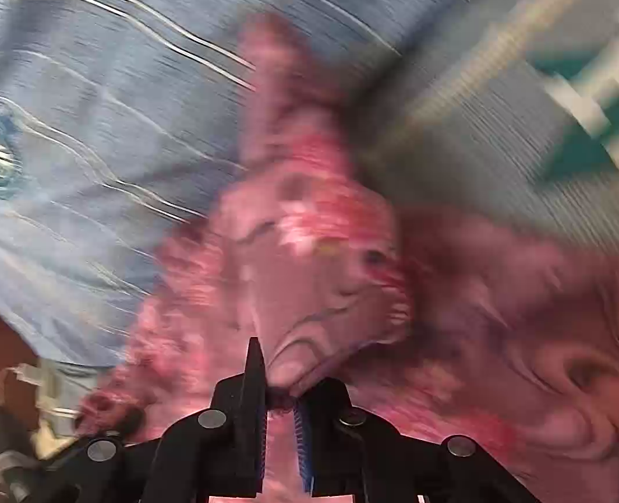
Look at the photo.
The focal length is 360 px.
i need the depth for point <321, 442>

7.3 cm

In terms of distance from the camera, by what margin does point <36, 204> exceed point <360, 419>?

23.8 cm

Compute the depth difference, point <196, 35> minus point <538, 28>.

6.5 cm

Point <44, 332> is how far from the camera?

49.0 cm

Point <212, 468> is less than 15 cm from camera, true? (Y/N)

Y

Report the point-to-point distance between point <538, 28> and point <212, 468>.

22.9 cm

